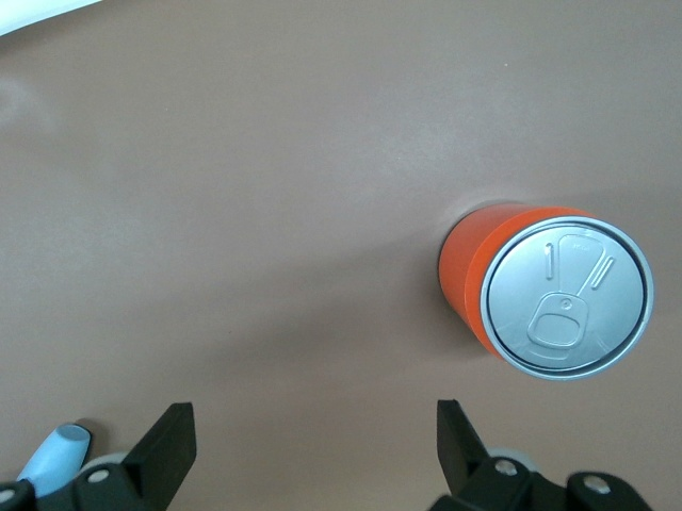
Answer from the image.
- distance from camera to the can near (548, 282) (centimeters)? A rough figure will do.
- 40 cm
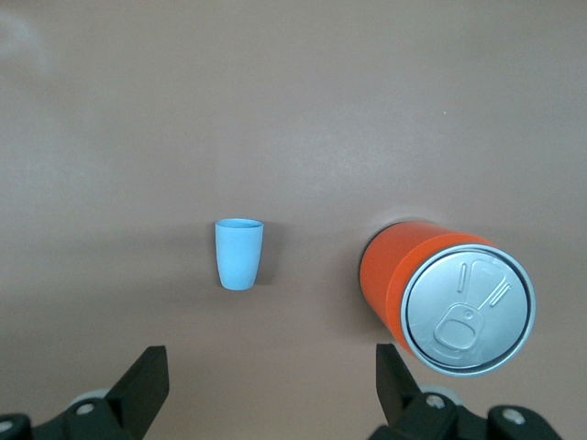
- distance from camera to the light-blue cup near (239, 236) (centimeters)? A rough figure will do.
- 55 cm
